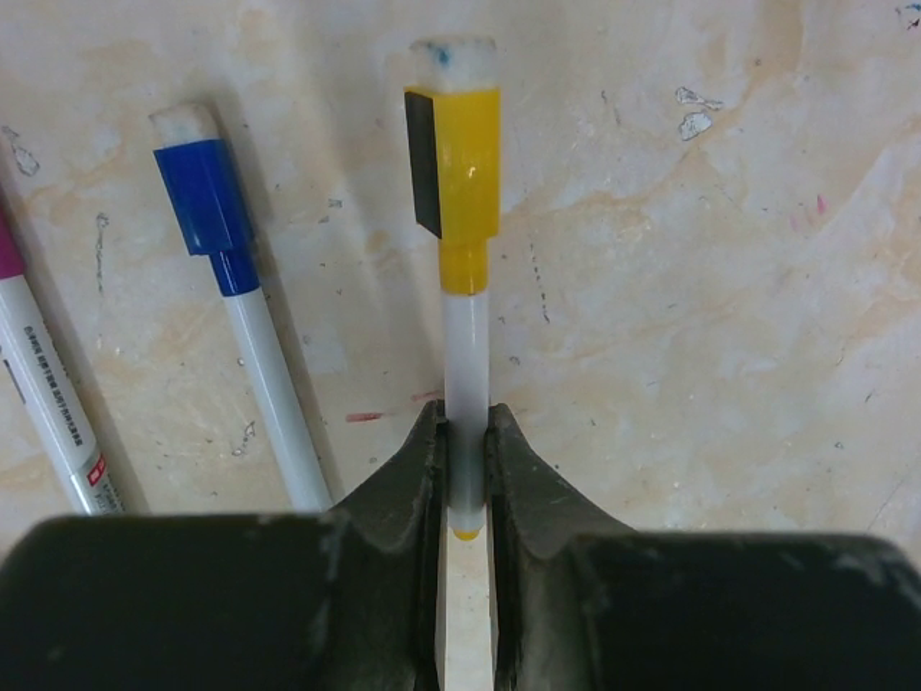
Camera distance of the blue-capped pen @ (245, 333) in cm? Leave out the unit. 13.1
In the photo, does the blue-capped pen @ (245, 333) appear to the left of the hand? Yes
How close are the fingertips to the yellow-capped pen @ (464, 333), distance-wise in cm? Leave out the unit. 4.8
